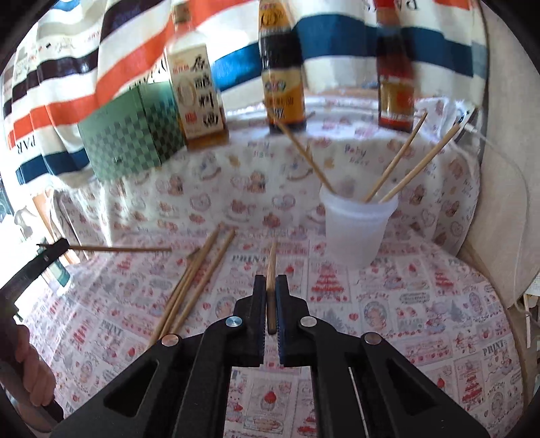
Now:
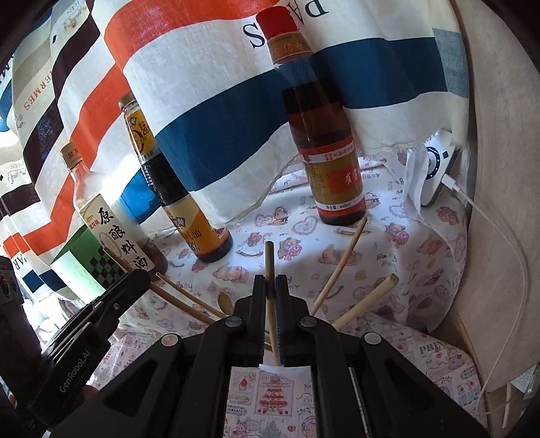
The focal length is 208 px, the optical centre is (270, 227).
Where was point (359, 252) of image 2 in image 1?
[413, 148]
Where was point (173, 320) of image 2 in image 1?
[214, 197]
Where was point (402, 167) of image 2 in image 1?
[436, 117]
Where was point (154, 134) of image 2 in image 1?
[304, 15]
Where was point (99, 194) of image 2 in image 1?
[203, 44]
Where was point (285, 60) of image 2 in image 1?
[385, 22]
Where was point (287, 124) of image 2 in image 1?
[373, 58]
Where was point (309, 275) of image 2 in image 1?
[377, 156]
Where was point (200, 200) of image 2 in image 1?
[319, 65]
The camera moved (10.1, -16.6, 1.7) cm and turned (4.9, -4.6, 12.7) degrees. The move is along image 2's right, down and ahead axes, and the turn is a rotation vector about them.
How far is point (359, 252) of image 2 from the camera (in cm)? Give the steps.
Match in image 1: (413, 148)
Lens distortion: too large to triangulate
Depth by eye ~ 20.9 cm
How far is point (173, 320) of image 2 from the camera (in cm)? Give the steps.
Match in image 1: (214, 197)
Lens distortion: too large to triangulate
Depth by eye ~ 30.8 cm
